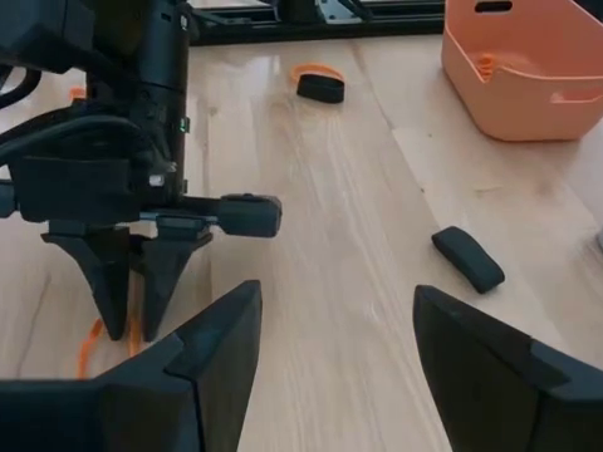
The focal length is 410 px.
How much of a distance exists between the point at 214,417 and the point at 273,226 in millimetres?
165

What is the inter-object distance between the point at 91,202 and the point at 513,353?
209mm

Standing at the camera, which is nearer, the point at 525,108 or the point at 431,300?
the point at 431,300

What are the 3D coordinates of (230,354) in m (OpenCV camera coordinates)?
(-0.013, 0.023, 0.073)

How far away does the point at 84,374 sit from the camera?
25.2 centimetres

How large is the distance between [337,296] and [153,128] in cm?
16.4

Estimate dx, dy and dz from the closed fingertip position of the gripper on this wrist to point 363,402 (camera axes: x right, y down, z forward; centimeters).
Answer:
(2.6, 8.7, 13.5)

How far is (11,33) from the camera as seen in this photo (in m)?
0.150

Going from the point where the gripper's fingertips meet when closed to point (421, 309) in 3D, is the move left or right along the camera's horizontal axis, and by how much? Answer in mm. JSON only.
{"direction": "right", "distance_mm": 18}

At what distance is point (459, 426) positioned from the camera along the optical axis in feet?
0.268

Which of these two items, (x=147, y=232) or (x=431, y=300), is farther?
(x=147, y=232)

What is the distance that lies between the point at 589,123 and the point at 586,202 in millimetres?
88

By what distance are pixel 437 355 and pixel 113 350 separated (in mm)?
235

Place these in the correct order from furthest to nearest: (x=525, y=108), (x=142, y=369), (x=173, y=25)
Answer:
(x=525, y=108)
(x=173, y=25)
(x=142, y=369)

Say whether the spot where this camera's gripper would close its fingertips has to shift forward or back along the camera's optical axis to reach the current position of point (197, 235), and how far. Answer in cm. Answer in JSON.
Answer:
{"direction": "forward", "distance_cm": 12.7}

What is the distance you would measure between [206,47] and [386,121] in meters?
0.268

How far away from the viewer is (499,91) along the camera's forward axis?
0.375 m

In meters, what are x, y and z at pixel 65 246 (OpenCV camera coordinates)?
(-0.137, 0.012, 0.237)

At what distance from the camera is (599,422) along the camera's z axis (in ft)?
0.159

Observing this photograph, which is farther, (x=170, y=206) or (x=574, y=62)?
(x=574, y=62)

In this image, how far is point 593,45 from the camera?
1.393 feet

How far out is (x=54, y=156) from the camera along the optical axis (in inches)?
8.06

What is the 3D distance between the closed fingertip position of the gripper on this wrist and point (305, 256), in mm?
206

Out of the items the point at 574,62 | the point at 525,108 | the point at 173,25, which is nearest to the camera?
the point at 173,25

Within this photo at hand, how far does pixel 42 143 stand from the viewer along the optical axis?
0.196 m

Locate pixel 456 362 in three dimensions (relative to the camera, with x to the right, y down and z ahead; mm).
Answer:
(31, 28, 82)

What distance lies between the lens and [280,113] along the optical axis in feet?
1.441
